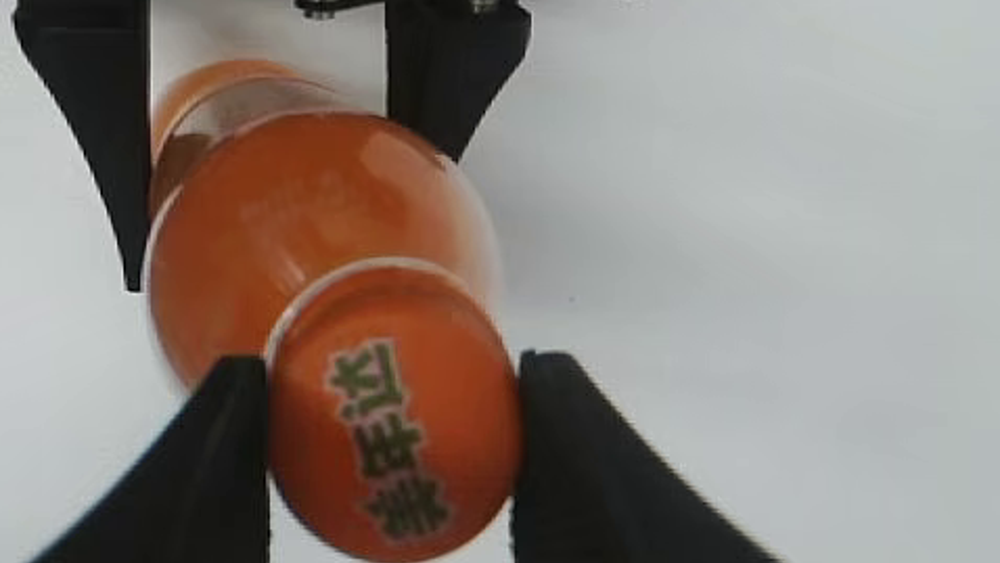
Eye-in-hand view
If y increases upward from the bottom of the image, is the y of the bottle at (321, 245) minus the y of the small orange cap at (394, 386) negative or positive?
positive

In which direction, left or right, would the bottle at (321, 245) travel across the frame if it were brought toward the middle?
right

